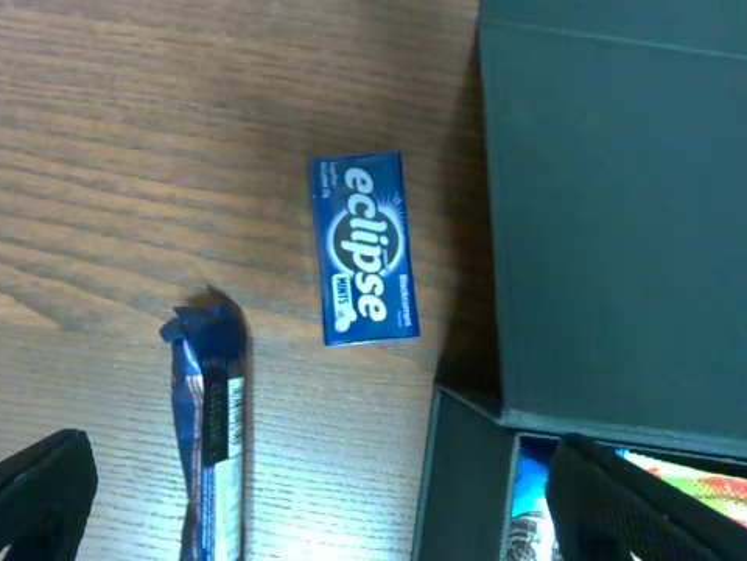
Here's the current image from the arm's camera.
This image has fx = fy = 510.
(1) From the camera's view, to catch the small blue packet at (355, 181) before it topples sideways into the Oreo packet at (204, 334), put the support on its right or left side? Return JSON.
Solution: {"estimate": "left"}
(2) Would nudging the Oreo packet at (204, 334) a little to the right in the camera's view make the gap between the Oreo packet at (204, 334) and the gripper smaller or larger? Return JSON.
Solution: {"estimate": "smaller"}
